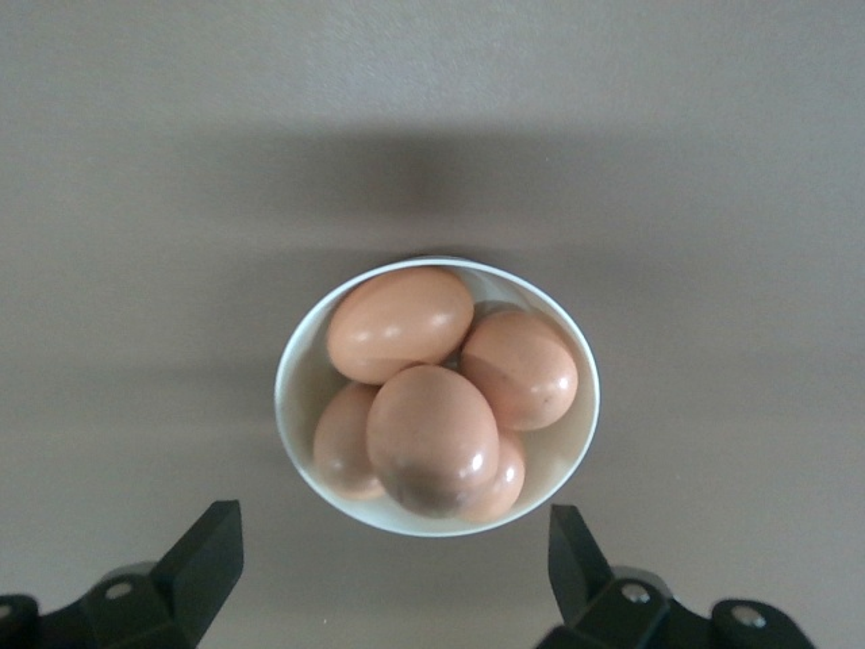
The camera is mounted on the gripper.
Is the gripper going to be short of the brown egg at column 407, row 317 even after moving 3 inches in the direction it points?
No.
how much do we translate the arm in the plane at right angles to the fingers to target the egg bowl at column 307, row 379
Left: 1.6 inches / up: 1.3 inches.
tcp to the egg bowl at column 307, row 379 along the approach axis, how far
1.9 inches.
Give the vertical distance between the gripper's pointing direction and the brown egg at column 407, row 317 in the hand-mounted camera view.
Up: 2.4 inches.
